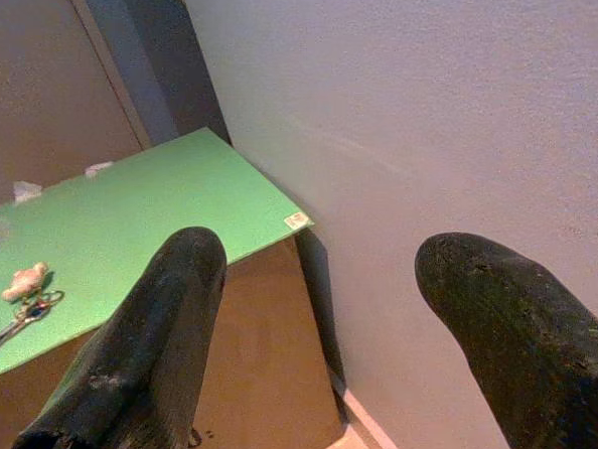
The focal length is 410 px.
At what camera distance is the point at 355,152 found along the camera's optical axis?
0.359 meters

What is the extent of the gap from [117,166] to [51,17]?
1.346 ft

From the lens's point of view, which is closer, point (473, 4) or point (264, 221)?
point (473, 4)

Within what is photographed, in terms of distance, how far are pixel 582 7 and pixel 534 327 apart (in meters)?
0.155

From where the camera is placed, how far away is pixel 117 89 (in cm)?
102.2

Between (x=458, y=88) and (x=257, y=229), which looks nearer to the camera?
(x=458, y=88)

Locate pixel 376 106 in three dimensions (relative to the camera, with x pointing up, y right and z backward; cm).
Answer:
(8.9, 5.8, -30.4)

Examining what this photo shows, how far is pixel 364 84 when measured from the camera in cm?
30.4

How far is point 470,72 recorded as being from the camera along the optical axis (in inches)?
8.53

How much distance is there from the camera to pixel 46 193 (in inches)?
30.78

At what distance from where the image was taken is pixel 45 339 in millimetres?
425

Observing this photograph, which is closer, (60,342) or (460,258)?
(460,258)

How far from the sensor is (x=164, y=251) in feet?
0.288

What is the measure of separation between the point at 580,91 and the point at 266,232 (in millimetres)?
382

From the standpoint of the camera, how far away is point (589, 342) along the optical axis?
6.0 centimetres

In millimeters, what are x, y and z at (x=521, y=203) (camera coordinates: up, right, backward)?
(11, 122, -221)

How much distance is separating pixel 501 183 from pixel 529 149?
0.094 feet

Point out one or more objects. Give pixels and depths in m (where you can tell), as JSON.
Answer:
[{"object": "pale wall", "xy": [430, 118], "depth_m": 0.258}, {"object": "keys", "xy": [22, 309], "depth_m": 0.462}, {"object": "green tabletop", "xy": [158, 204]}]
